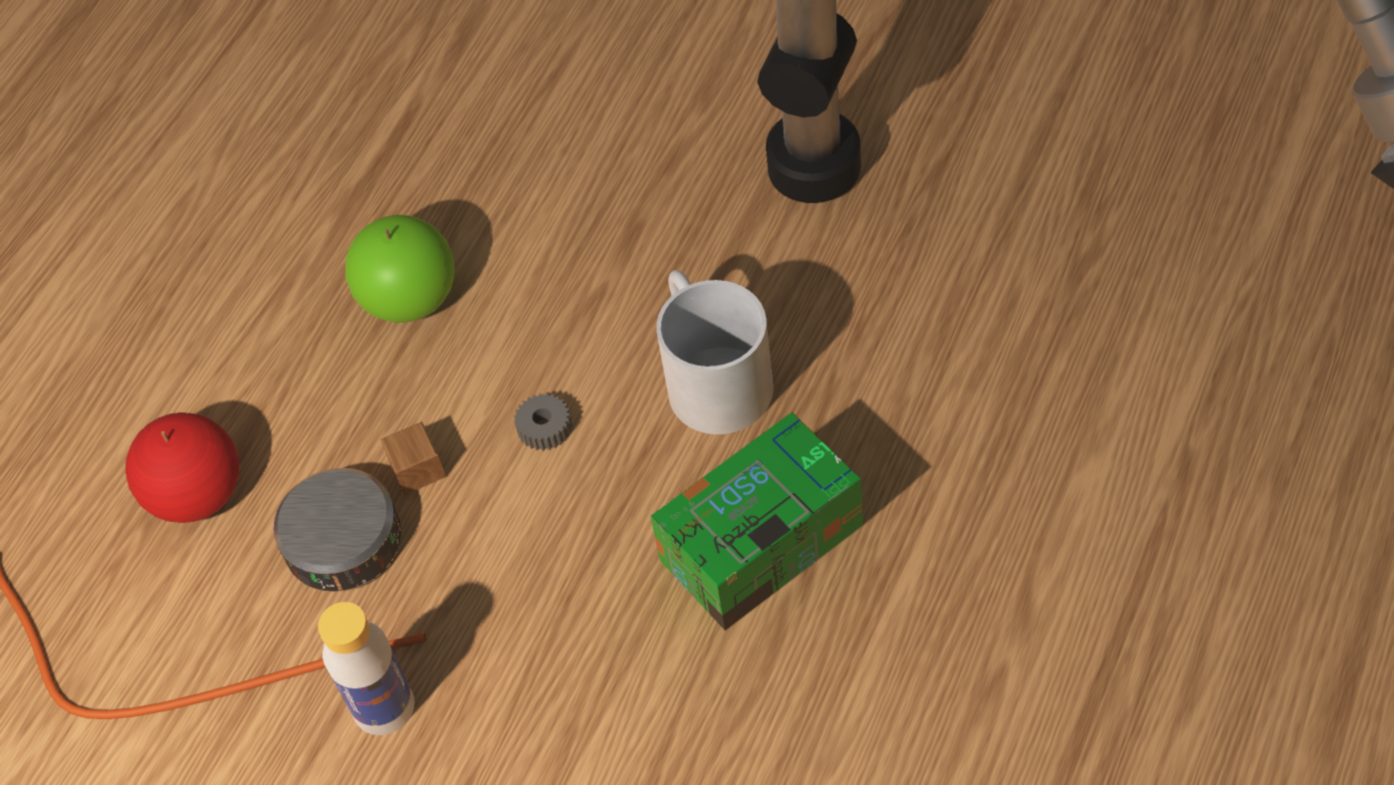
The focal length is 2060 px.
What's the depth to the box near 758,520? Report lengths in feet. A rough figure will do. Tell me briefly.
Looks like 5 ft.
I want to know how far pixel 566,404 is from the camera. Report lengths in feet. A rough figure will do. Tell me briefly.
Depth: 5 ft.
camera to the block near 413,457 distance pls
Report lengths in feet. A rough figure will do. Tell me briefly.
Somewhere near 5 ft.
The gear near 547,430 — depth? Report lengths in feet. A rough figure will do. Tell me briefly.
It's roughly 5 ft from the lens.
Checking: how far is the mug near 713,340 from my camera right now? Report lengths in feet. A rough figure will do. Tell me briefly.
I'd estimate 5 ft.
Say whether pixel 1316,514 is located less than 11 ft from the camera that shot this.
yes
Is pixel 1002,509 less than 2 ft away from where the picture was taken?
no
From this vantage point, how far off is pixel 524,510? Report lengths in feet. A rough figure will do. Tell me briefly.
Pixel 524,510 sits about 5 ft away.
